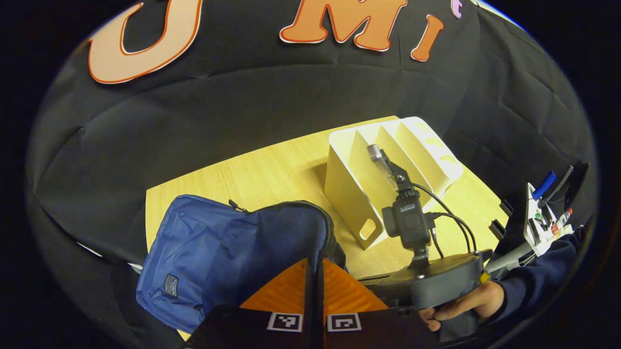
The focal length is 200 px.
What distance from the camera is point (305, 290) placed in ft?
0.291

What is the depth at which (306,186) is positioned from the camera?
517 mm

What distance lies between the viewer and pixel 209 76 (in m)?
0.315

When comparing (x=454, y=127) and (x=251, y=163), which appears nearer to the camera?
(x=251, y=163)

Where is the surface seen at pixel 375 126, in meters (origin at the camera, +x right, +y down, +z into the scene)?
(0.156, -0.134, 0.429)

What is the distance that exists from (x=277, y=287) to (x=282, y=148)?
0.552m

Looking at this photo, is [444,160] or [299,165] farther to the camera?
[299,165]

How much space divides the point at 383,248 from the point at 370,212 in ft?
0.493

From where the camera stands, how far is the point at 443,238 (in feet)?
1.359

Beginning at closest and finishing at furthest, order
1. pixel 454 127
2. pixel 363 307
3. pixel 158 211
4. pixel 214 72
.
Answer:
pixel 363 307 → pixel 214 72 → pixel 158 211 → pixel 454 127

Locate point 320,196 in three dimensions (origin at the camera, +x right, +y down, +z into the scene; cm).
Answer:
(2.7, 6.6, 49.7)

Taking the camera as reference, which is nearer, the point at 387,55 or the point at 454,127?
the point at 387,55

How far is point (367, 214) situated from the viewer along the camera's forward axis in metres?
0.336

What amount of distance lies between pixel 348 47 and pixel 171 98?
454 millimetres

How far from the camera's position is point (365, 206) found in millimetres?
335

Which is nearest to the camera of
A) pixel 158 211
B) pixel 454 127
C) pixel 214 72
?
pixel 214 72

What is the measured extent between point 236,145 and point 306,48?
14.28 inches

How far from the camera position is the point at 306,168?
56.1cm

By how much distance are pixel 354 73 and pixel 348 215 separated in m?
0.464

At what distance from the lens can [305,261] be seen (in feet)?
0.415

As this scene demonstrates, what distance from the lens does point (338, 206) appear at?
448mm

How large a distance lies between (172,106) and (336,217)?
0.493 metres

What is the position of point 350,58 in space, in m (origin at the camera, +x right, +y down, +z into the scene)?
(0.110, -0.370, 0.439)
